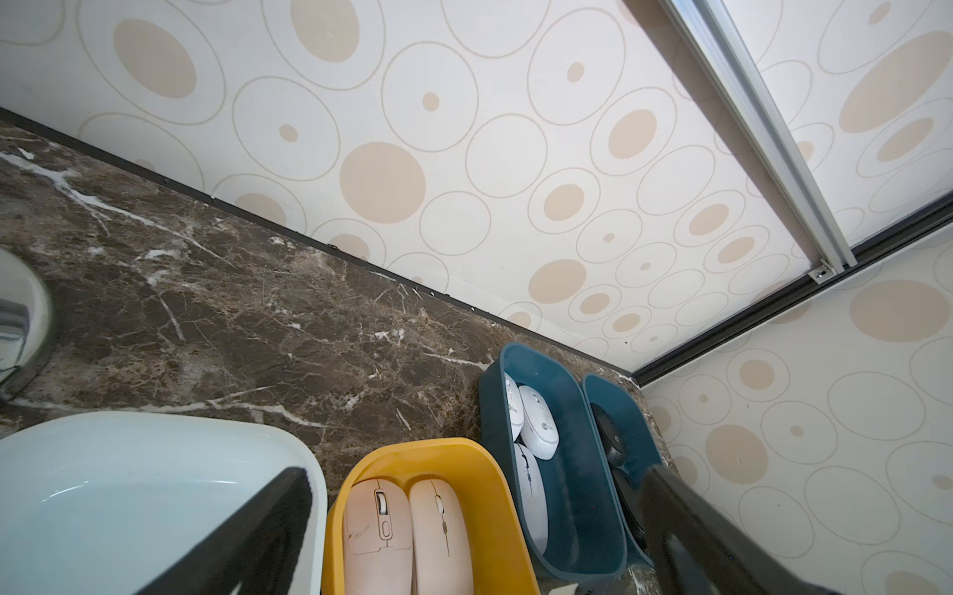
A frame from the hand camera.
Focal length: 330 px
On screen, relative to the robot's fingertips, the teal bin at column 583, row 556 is lower.
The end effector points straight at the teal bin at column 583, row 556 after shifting 130 mm to the right and 338 mm down.
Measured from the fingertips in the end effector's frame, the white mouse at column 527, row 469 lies 66 mm to the right, 261 mm down and 203 mm forward.
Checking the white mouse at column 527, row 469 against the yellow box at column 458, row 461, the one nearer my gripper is the yellow box.
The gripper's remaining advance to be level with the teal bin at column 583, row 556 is 155 mm.
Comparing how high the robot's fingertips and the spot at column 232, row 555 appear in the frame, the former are higher.
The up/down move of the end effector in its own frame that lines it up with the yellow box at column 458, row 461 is 196 mm down.
